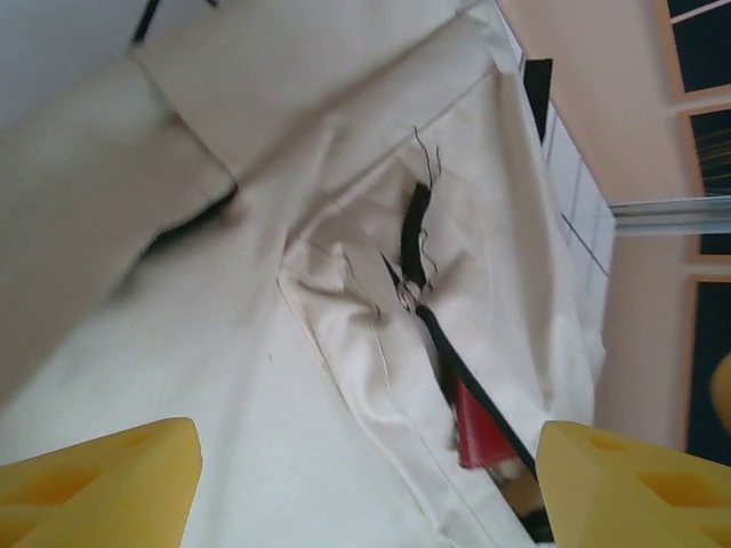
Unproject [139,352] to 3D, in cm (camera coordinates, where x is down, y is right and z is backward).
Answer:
(2.5, -7.4, -14.9)

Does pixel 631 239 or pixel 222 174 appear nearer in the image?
pixel 222 174

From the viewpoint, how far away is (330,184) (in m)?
0.183

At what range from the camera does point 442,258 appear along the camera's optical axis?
200 millimetres

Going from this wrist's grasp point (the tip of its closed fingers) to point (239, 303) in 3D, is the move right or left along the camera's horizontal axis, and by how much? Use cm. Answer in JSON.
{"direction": "left", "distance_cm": 4.8}

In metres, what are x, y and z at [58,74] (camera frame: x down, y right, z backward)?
(-0.070, -0.106, -0.156)

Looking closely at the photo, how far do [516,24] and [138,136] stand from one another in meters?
0.416

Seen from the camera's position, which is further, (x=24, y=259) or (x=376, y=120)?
(x=376, y=120)

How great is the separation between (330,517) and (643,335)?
0.660m

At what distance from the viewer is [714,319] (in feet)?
2.124

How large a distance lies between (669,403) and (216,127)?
28.68 inches

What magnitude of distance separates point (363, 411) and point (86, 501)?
145 millimetres

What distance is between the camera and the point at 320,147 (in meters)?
0.187

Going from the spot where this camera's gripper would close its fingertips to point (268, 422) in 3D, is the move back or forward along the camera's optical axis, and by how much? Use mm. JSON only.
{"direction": "forward", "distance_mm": 85}

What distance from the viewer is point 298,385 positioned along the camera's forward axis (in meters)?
0.185

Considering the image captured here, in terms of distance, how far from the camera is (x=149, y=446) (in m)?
0.077

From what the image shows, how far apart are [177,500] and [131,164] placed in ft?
0.369

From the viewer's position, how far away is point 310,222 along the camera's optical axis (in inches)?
6.95

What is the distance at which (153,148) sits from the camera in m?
0.157

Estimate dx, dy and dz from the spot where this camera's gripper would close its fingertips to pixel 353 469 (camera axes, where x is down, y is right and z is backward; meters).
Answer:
(0.055, -0.006, -0.115)

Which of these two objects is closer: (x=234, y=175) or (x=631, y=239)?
(x=234, y=175)

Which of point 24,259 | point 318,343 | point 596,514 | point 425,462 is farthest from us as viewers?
point 425,462

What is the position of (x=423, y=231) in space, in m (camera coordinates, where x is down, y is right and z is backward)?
(-0.020, 0.026, -0.197)

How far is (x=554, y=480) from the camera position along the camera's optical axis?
0.285ft

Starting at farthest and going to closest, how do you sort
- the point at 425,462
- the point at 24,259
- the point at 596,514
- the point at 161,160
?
the point at 425,462 > the point at 161,160 > the point at 24,259 > the point at 596,514

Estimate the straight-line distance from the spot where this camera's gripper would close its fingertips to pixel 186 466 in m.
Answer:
0.037

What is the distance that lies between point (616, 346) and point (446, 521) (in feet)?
1.912
